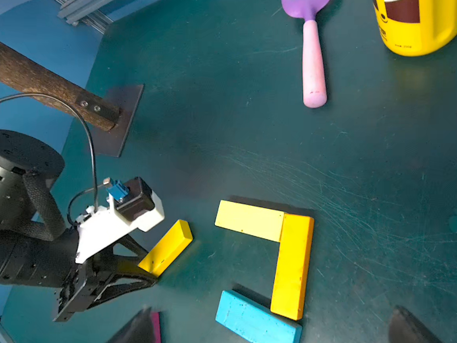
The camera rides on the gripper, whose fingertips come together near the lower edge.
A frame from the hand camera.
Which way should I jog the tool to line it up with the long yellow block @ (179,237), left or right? left
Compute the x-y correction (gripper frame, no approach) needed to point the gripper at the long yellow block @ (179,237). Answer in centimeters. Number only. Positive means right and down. [-11.3, 12.8]
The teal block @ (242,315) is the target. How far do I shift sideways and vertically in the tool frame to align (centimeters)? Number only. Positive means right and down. [-2.3, 14.5]
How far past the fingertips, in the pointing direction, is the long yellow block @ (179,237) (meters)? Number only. 0.217
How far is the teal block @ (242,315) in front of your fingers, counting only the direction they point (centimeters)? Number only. 12.2
